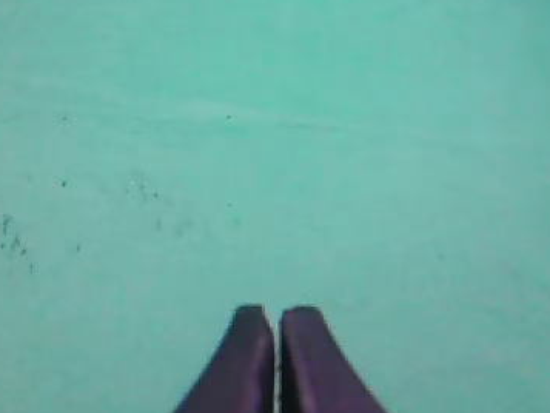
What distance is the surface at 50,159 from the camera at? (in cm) Close to 37.0 centimeters.
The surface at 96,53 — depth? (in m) The surface at 96,53 sits about 0.445 meters away.
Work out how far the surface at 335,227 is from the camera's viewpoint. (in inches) Around 13.3 inches.
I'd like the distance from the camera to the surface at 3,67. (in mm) About 430 millimeters from the camera.
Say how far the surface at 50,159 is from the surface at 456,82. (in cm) Best guess: 22.7 centimeters.
